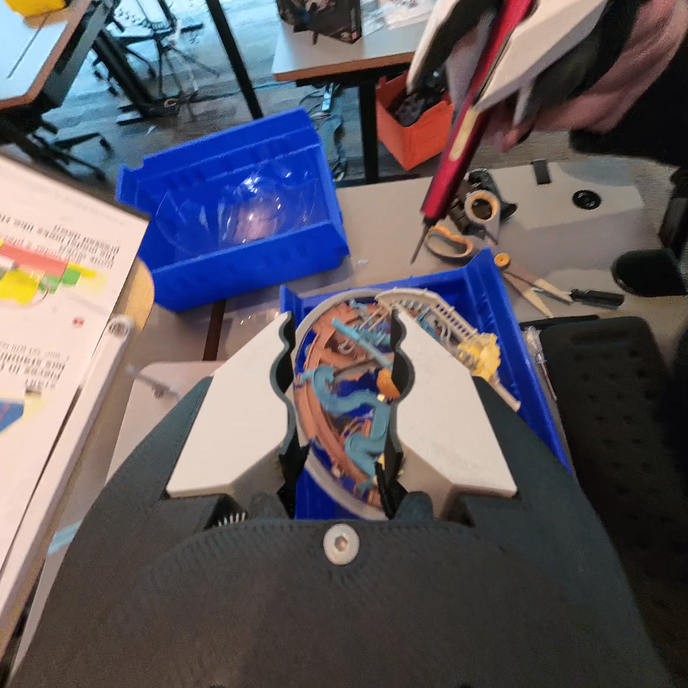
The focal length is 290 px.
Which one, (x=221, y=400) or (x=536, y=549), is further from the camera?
(x=221, y=400)

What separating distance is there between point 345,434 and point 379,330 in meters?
0.09

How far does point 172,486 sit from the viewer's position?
2.44 inches

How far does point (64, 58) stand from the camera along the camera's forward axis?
1.47m

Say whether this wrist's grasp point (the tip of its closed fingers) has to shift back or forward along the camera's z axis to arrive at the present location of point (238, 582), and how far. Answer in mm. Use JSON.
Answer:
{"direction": "back", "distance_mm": 107}

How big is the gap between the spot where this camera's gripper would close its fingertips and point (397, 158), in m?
1.99

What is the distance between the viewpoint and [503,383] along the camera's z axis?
278 millimetres

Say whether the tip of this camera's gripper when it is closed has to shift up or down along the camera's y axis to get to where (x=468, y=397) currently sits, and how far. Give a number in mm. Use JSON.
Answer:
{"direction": "down", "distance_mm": 31}

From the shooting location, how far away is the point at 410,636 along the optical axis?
0.04 metres

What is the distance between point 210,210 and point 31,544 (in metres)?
0.46

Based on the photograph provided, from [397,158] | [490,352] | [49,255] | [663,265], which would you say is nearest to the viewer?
[490,352]

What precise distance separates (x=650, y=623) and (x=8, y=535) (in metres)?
0.47

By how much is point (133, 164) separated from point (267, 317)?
8.608 ft

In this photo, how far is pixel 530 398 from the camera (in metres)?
0.24

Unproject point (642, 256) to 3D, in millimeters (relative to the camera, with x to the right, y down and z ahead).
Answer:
(364, -107, 352)

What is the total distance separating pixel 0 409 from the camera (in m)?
0.18

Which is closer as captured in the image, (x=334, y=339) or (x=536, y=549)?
(x=536, y=549)

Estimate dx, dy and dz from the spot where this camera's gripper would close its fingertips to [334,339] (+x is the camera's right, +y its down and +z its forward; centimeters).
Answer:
(-0.9, 1.1, 11.2)

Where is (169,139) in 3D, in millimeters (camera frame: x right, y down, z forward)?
(-1334, -1567, 2209)

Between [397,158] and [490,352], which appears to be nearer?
[490,352]

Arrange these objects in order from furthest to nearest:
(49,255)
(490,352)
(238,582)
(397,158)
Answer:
(397,158), (49,255), (490,352), (238,582)

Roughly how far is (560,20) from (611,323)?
0.30m

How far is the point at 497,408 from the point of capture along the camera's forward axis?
0.264 ft

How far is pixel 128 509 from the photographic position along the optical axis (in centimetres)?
5.8

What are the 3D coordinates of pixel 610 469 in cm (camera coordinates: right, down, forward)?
(25.3, 12.0, 27.5)

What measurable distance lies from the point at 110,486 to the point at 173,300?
0.41m

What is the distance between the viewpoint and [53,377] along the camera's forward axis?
20.3 cm
